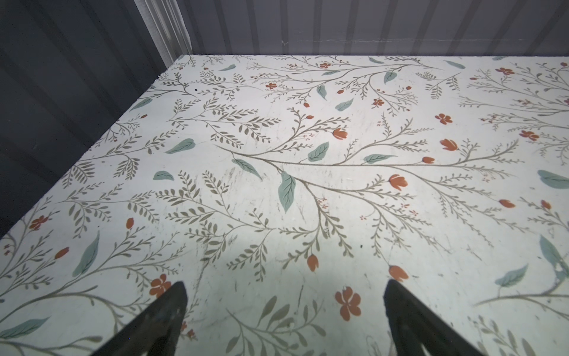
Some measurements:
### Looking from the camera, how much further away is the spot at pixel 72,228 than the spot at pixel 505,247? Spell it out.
three centimetres

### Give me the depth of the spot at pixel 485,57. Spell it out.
twenty-nine centimetres

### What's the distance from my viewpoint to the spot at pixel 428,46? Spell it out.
thirty-four centimetres

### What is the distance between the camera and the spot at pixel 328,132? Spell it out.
twenty-two centimetres

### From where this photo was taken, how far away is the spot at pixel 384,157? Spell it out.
nineteen centimetres

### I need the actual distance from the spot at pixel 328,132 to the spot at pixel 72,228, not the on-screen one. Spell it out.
twenty-five centimetres

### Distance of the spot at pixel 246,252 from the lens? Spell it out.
fifteen centimetres

